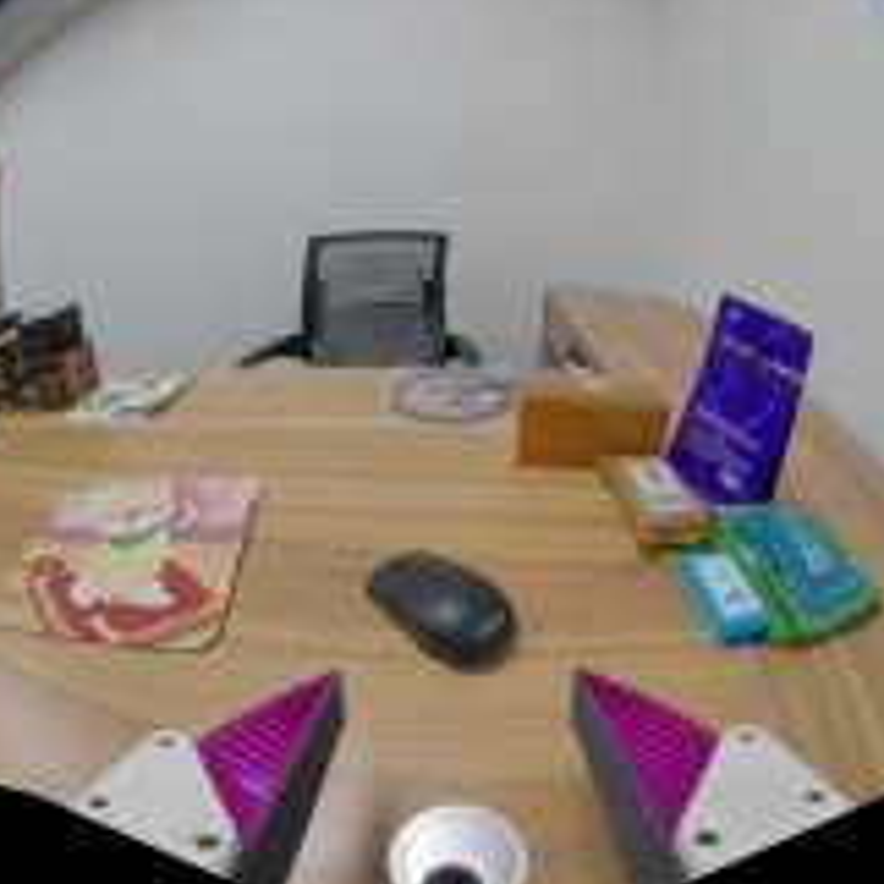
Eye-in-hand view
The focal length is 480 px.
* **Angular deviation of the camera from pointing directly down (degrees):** 60
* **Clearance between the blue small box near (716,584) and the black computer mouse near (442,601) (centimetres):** 14.8
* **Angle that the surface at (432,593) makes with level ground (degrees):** 13
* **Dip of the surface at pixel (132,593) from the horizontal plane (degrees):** 1
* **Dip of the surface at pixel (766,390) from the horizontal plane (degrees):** 80
